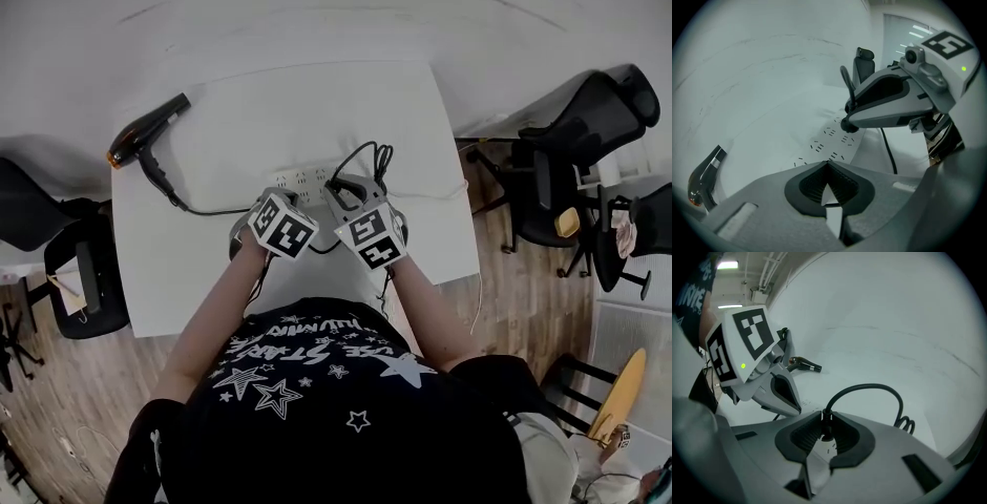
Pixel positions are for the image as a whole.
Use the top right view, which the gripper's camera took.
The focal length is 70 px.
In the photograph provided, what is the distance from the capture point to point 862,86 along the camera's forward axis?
0.346 ft

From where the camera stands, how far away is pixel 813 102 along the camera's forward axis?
302 mm

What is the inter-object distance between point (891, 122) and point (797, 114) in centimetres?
25.6

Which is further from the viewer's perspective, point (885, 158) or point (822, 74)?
point (822, 74)

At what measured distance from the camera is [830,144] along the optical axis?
133mm

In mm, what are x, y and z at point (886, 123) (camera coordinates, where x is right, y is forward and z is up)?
(64, 70, 2)

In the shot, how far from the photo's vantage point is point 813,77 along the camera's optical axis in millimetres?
414

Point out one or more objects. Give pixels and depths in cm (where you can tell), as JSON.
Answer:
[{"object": "hair dryer", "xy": [705, 175]}, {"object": "white power strip", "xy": [828, 141], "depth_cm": 13.9}, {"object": "black plug", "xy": [846, 125]}]

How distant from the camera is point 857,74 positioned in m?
0.869

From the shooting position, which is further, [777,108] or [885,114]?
[777,108]

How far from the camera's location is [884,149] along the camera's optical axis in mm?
139

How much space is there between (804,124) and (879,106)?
18.7 cm

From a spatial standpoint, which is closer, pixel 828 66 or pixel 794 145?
pixel 794 145

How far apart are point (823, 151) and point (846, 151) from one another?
0.134 ft

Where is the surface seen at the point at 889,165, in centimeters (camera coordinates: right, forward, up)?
(12.1, 11.4, -8.1)

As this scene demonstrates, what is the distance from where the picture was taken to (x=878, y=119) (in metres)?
0.070

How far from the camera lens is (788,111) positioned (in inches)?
10.38

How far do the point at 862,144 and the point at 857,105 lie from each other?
0.095 m
